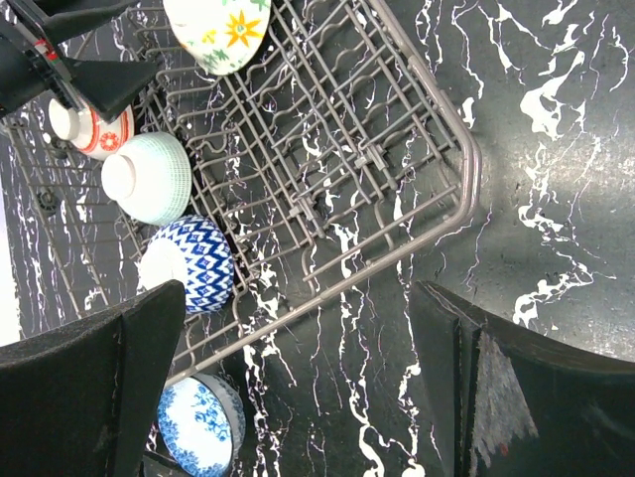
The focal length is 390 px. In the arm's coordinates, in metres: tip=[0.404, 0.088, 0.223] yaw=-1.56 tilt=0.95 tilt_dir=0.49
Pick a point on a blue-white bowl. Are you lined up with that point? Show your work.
Blue-white bowl: pixel (189, 250)
Spot straight below the gripper: (436, 245)
Offset right in the picture: about -0.238 m
Offset up in the picture: about -0.012 m
Picture right, in the arm's axes = (cos(yaw), sin(yaw)) = (cos(-1.56), sin(-1.56)) = (0.011, -1.000)
Picture up, in the arm's axes = (-sin(yaw), cos(yaw)) = (1.000, 0.011)
Move = offset right * picture right + offset up * picture up = -0.238 * (0.011, -1.000) + (-0.012) * (1.000, 0.011) = (-0.015, 0.238) m
Goal = tip + move = (0.404, 0.088) + (-0.015, 0.238) = (0.389, 0.326) m
Length of the move = sqrt((-0.015)^2 + 0.238^2) = 0.238 m
Lined up (within 0.02 m)? 0.238 >= 0.02, so no
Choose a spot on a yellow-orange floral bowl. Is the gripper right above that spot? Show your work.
Yellow-orange floral bowl: pixel (221, 32)
Spot straight below the gripper: (436, 245)
Offset right in the picture: about -0.186 m
Offset up in the picture: about 0.193 m
Picture right, in the arm's axes = (cos(yaw), sin(yaw)) = (cos(-1.56), sin(-1.56)) = (0.011, -1.000)
Picture up, in the arm's axes = (-sin(yaw), cos(yaw)) = (1.000, 0.011)
Move = offset right * picture right + offset up * picture up = -0.186 * (0.011, -1.000) + 0.193 * (1.000, 0.011) = (0.191, 0.188) m
Goal = tip + move = (0.404, 0.088) + (0.191, 0.188) = (0.595, 0.276) m
Length of the move = sqrt(0.191^2 + 0.188^2) = 0.268 m
Lined up (within 0.02 m)? 0.268 >= 0.02, so no
